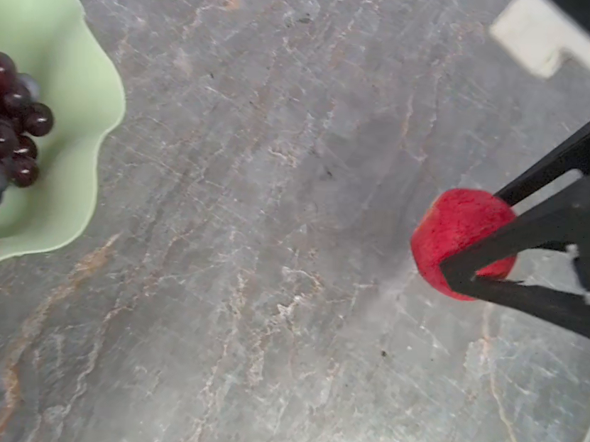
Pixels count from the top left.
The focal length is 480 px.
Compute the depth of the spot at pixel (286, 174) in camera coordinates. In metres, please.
approximately 0.352 m

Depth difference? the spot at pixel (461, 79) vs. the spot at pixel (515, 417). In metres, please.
approximately 0.123 m

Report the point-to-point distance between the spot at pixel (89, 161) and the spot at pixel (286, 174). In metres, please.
approximately 0.155 m

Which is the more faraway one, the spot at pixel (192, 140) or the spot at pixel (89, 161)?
the spot at pixel (192, 140)

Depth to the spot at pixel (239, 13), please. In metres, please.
approximately 0.400 m

